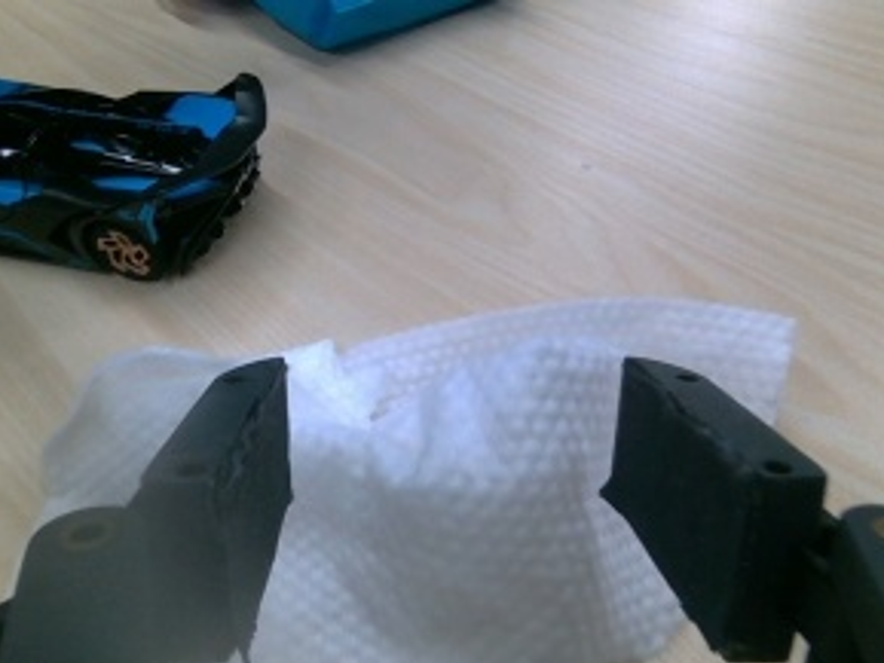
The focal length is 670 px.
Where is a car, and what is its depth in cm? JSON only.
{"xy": [65, 175], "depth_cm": 19.1}
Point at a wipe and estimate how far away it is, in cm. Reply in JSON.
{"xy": [466, 588], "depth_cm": 12.1}
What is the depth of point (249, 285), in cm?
19.8
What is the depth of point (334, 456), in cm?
12.3
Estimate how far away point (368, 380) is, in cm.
16.4
